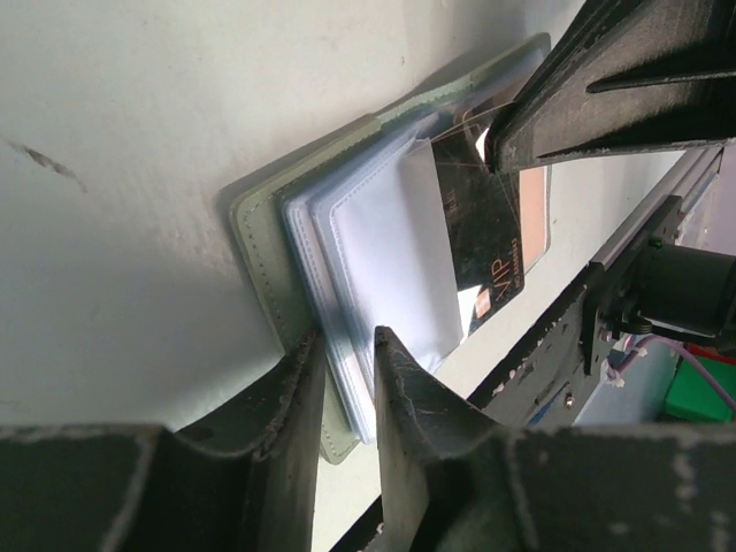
The range from the camera to pixel (722, 276) is 35.9cm.
The camera sees pixel (4, 418) at a depth of 9.4cm.
The distance from the camera to pixel (353, 146) is 14.3cm.
Between pixel (589, 206) and pixel (48, 215), the more distant from the lens is pixel (589, 206).
In the real scene, pixel (4, 418) and pixel (722, 276) are separated by 42.0cm, point to point.
The camera is separated from pixel (67, 190) by 9.3cm.
Pixel (411, 343) is at a depth of 17.5cm.
The segment joining pixel (589, 206) and pixel (411, 343) has a length of 19.7cm.
